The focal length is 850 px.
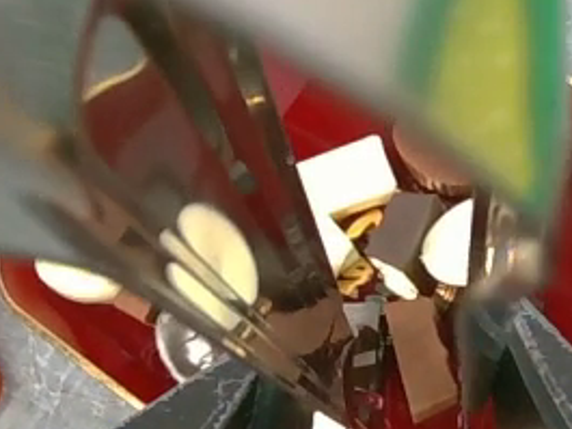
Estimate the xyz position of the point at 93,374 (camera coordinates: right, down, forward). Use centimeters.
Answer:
(-6.1, 5.2, 28.8)

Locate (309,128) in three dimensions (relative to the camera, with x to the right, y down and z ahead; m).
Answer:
(0.009, -0.031, 0.307)

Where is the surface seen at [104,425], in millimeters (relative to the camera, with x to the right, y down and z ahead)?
(-60, 72, 300)

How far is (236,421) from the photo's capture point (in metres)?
0.094

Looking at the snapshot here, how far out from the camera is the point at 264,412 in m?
0.099

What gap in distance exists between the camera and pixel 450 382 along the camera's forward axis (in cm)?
26.0

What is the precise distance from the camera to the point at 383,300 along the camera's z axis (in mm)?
268

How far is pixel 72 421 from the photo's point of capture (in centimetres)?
30.3

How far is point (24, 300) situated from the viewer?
0.304m

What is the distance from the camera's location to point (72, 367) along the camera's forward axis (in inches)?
12.19

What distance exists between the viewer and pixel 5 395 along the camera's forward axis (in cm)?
31.3

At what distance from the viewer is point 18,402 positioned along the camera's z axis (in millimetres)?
311
